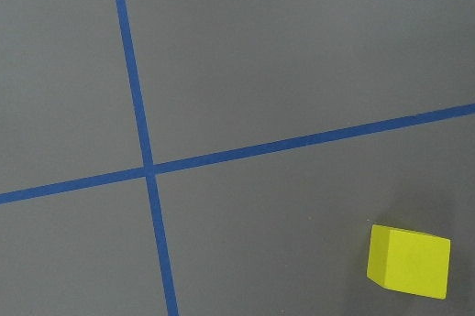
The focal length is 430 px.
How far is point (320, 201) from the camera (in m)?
0.397
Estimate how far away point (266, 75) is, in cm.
41.1
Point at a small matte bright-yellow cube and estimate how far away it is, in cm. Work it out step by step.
Position in the image: (408, 260)
Edge pixels: (403, 291), (414, 231)
Size in pixels = sqrt((414 - 403)^2 + (291 - 231)^2) = 61 px
Actual size ≈ 4.9 cm
Distance = focal length * actual size / size in pixels = 430 * 4.9 / 61 = 34.5 cm
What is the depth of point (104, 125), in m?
0.413
